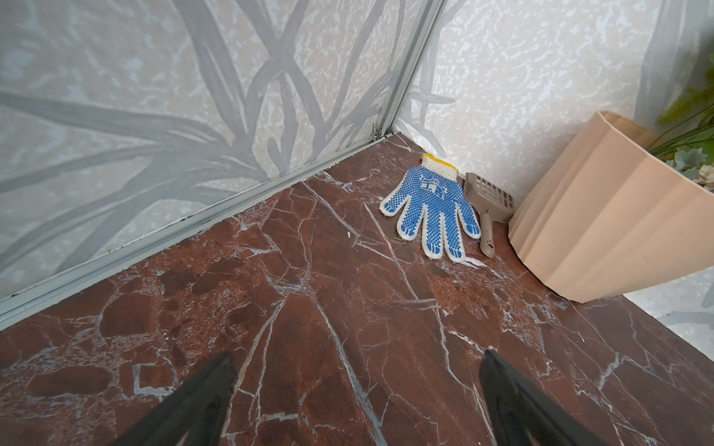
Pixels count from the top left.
Q: Depth of the point at (207,171) from the viewer?
A: 298 millimetres.
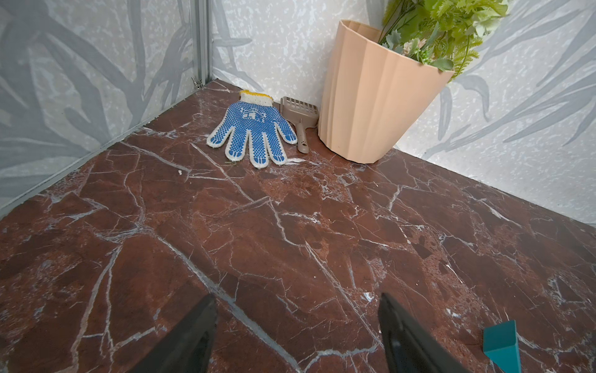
Q: Depth of the point at (538,305) from the viewer?
A: 303 millimetres.
